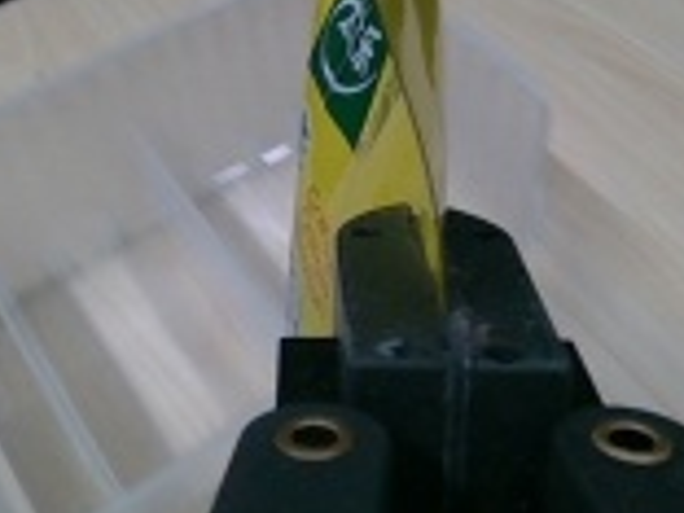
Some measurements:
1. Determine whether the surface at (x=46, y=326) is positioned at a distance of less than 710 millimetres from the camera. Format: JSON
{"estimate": true}
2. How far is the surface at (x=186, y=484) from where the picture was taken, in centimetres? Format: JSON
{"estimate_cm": 32.3}
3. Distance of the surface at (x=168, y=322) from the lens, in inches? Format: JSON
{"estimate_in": 15.7}
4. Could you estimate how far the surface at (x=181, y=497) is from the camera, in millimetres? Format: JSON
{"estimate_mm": 331}
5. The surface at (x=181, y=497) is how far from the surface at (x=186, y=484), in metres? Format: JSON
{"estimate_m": 0.010}
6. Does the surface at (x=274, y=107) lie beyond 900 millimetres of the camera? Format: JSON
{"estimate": false}
